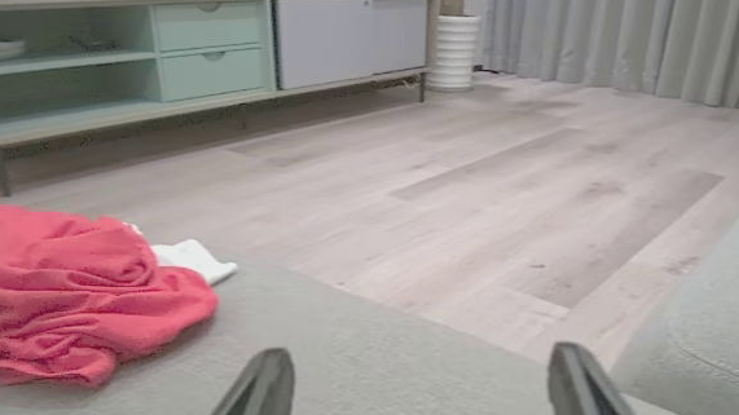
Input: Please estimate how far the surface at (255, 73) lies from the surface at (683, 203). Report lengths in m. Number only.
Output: 1.49
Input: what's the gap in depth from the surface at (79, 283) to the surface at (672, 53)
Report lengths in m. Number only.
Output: 3.00
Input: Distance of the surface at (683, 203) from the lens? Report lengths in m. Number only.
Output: 1.82
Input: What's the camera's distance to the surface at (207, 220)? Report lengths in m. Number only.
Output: 1.68
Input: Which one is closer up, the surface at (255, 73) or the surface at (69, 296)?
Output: surface at (69, 296)
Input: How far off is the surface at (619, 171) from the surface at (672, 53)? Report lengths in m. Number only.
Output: 1.63
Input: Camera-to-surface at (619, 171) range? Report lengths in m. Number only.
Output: 2.13
